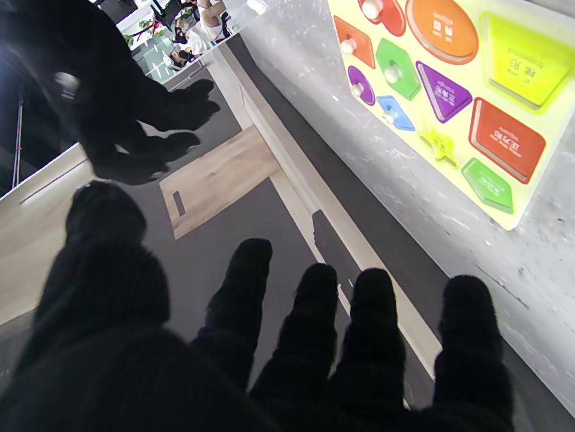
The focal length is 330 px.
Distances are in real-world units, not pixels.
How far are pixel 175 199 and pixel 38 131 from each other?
9.866 feet

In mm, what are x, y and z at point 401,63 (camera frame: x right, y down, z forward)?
(86, -116, 258)

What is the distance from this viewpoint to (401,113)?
0.305 meters

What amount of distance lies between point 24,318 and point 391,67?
38.47 inches

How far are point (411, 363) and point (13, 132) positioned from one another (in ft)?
11.612

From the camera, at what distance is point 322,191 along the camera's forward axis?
2.273ft

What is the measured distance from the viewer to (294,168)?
74.6 cm

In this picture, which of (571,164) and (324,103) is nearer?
(571,164)

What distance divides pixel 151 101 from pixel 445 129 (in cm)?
23.6

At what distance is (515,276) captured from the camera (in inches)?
12.20

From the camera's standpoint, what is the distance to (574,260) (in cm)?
23.0

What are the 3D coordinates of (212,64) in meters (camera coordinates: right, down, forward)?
(-0.254, -0.508, 1.071)

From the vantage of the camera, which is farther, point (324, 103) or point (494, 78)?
point (324, 103)

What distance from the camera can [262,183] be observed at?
0.761 m

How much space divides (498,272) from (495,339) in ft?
0.862

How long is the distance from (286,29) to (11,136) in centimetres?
334.9

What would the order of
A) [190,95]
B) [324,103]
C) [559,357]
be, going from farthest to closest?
[324,103] → [559,357] → [190,95]

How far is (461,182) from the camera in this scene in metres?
0.289

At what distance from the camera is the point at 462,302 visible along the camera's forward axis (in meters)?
0.118

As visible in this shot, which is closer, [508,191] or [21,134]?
[508,191]

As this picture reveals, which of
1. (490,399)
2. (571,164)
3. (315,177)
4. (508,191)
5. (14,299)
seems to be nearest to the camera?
(490,399)

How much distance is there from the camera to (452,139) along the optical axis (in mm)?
260

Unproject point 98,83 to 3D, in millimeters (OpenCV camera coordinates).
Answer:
(-146, -102, 237)
